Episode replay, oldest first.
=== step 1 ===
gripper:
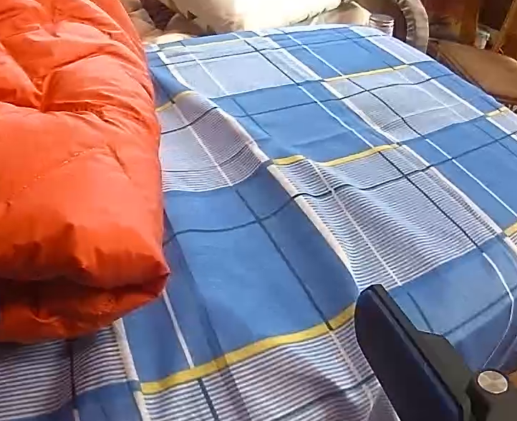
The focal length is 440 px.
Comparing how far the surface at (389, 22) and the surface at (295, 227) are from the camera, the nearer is the surface at (295, 227).
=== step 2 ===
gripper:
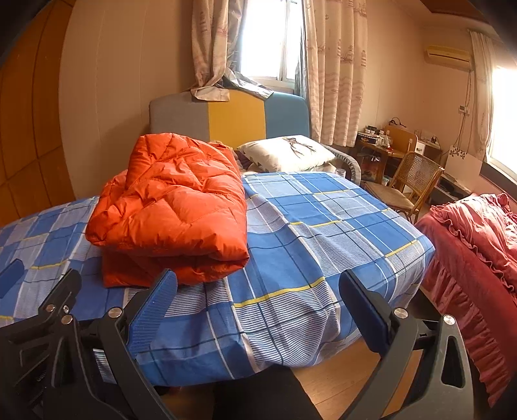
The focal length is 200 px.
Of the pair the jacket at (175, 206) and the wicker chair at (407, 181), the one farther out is the wicker chair.
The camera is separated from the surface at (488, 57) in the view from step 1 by 1244 mm.
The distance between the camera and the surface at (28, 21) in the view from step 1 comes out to 293 mm.
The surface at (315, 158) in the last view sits 1072 mm from the camera.
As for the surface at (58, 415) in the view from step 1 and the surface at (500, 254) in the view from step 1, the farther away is the surface at (500, 254) in the view from step 1.
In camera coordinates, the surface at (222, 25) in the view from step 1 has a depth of 849 mm.
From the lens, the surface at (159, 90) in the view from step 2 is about 1123 mm away.
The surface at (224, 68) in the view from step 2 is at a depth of 1021 mm.
